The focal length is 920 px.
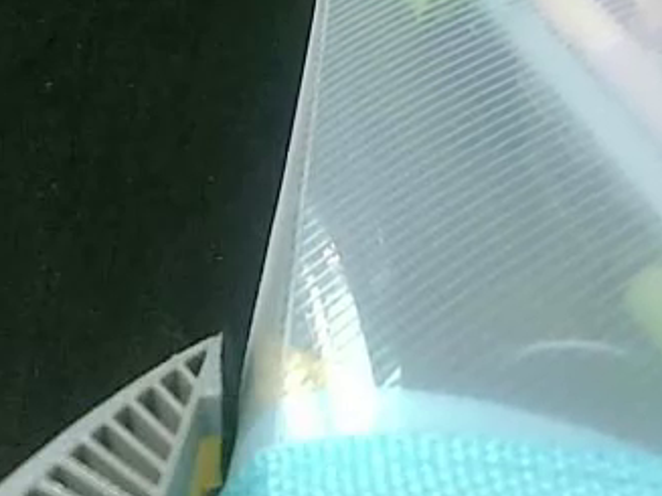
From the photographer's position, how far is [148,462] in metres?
0.106

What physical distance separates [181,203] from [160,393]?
0.137 metres

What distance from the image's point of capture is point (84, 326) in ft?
0.797

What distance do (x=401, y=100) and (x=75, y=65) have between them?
0.322 ft

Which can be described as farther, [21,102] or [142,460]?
[21,102]

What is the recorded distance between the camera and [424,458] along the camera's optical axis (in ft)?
0.329

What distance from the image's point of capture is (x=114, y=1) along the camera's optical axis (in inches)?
10.14

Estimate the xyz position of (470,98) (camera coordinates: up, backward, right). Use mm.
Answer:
(35, -214, 33)

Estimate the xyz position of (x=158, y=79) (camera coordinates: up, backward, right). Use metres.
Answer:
(0.046, -0.253, -0.048)

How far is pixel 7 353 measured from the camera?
9.52 inches

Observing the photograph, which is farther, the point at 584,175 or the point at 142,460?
the point at 584,175

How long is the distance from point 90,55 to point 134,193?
41 millimetres

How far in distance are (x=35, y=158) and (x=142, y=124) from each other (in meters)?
0.030

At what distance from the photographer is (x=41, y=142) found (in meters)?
0.249

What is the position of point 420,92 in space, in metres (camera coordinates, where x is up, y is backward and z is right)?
(0.036, -0.211, 0.021)

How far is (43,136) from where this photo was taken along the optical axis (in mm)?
249

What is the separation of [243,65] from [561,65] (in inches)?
3.44

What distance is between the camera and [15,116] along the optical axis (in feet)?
0.820

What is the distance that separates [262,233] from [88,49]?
0.070m

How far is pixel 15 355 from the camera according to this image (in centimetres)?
24.2
